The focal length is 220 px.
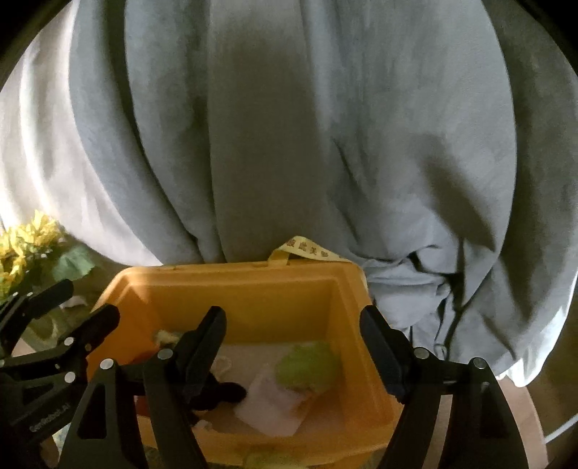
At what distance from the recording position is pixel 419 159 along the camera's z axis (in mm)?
166

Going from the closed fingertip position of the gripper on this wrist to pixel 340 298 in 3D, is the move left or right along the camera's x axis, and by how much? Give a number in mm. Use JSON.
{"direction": "right", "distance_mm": 47}

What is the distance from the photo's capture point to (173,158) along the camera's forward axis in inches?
7.77

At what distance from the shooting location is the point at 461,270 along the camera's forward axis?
225 millimetres

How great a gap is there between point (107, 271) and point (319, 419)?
0.391 meters

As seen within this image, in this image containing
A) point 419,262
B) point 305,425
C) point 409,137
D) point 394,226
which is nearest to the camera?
point 409,137

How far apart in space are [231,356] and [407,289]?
26.0 cm

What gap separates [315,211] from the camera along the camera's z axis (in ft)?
0.769

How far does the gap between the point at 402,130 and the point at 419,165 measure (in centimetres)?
3.8

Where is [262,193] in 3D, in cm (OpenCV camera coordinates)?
(-2.9, -5.3, 21.0)

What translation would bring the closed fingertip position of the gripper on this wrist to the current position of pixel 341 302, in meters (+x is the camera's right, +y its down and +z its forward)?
(0.047, 0.016, 0.082)

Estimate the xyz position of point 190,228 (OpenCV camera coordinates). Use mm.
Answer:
(-128, -26, 257)

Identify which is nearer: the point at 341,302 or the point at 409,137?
the point at 409,137

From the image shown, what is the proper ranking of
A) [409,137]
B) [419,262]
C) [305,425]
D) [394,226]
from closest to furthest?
[409,137]
[305,425]
[394,226]
[419,262]

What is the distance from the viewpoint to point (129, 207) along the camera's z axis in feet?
0.712

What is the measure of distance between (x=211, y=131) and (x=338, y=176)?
0.168m

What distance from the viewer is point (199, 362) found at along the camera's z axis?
0.074 metres

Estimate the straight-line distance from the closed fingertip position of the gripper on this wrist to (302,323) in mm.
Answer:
153

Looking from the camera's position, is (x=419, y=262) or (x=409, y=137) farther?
(x=419, y=262)

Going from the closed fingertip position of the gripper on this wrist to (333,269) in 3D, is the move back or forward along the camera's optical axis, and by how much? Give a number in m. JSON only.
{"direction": "forward", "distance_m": 0.104}

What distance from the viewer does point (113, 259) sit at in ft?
0.997

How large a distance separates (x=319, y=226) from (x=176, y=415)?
0.227 m

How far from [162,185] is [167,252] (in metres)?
0.092

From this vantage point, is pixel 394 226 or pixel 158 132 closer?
pixel 158 132

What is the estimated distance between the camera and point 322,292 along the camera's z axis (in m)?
0.244

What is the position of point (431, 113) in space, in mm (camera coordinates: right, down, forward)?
(111, -109, 128)

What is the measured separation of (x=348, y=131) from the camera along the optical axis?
0.729 ft
